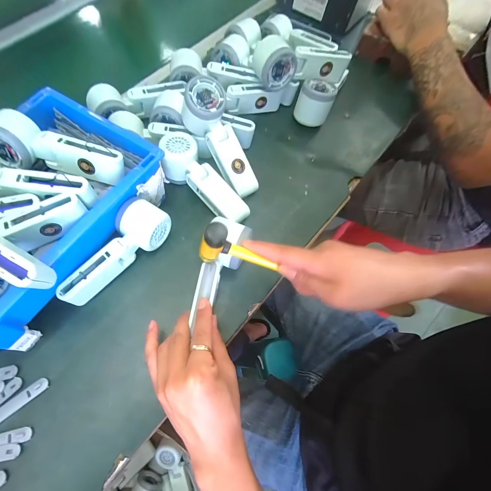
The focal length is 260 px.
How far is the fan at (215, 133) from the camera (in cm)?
39.2
